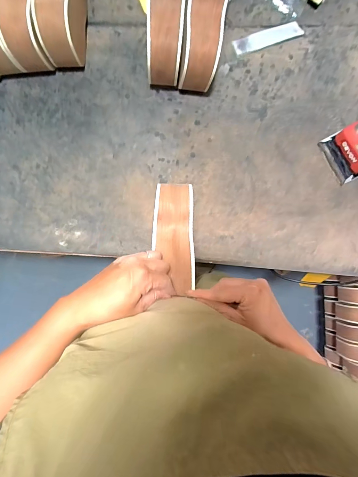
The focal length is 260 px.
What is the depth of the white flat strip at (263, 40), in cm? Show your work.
Edge pixels: (234, 49), (299, 26)
True size ≈ 15.3 cm
Apparent size = sqrt((299 - 234)^2 + (49 - 26)^2) = 69 px
Depth = focal length * true size / apparent size = 260 * 15.3 / 69 = 57.7 cm
